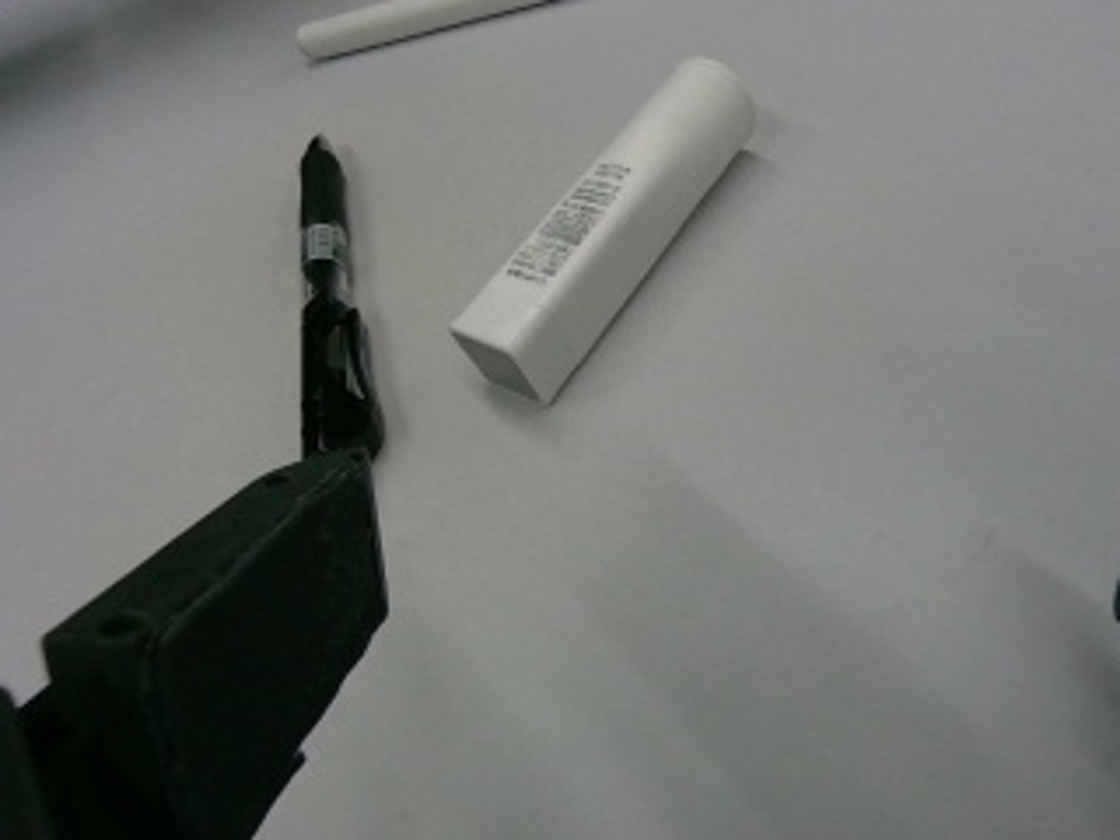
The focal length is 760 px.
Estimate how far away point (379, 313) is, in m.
0.192
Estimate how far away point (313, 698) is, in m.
0.075
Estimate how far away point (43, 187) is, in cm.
28.9
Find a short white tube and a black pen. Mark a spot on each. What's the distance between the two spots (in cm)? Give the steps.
Short white tube: pixel (614, 222), depth ≈ 15.8 cm
Black pen: pixel (323, 299), depth ≈ 18.5 cm
Difference in the image plane ≈ 7.4 cm
Depth difference = 18.5 - 15.8 = 2.7 cm
Straight-line distance = √(difference in the image plane² + depth difference²) = √(7.4² + 2.7²) = 7.9 cm
